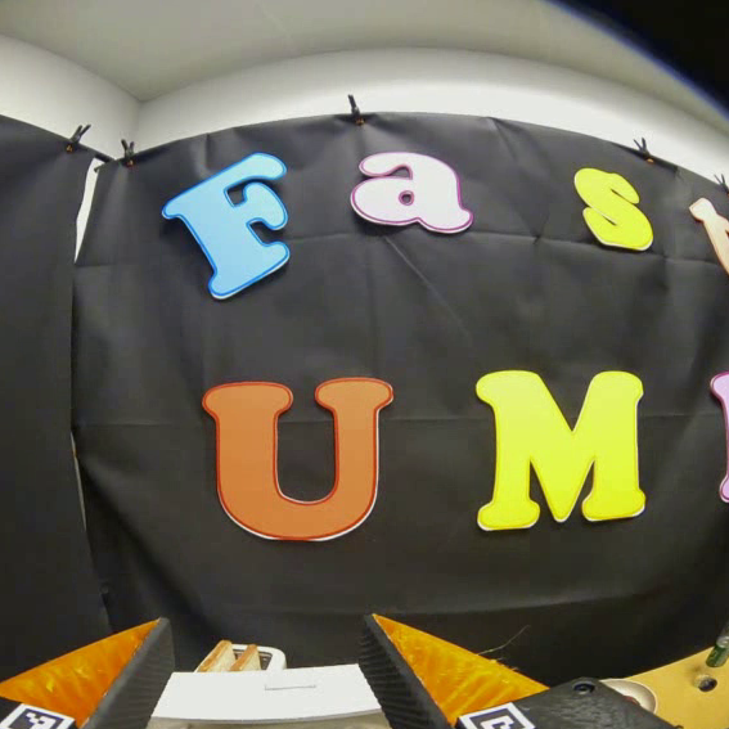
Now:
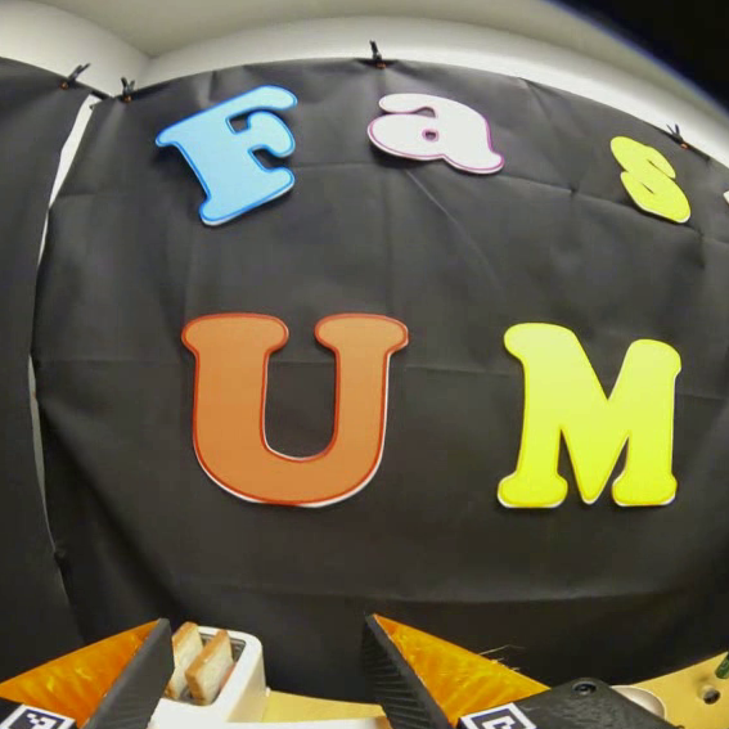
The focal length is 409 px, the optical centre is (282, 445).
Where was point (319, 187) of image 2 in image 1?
[311, 258]
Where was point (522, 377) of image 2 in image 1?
[494, 420]
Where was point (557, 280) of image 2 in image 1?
[522, 329]
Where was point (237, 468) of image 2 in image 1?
[256, 512]
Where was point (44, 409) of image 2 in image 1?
[84, 467]
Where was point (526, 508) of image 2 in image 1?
[504, 530]
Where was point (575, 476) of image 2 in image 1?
[546, 499]
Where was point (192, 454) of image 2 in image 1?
[217, 502]
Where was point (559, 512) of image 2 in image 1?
[535, 531]
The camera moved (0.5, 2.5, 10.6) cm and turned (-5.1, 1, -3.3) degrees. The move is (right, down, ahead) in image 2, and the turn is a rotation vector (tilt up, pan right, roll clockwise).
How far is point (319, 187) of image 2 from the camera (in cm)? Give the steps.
Same point in image 1: (311, 258)
Lens distortion: too large to triangulate
Estimated depth ≈ 49.4 cm
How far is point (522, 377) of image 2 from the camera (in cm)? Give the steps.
Same point in image 1: (494, 420)
Lens distortion: too large to triangulate
Estimated depth ≈ 47.2 cm
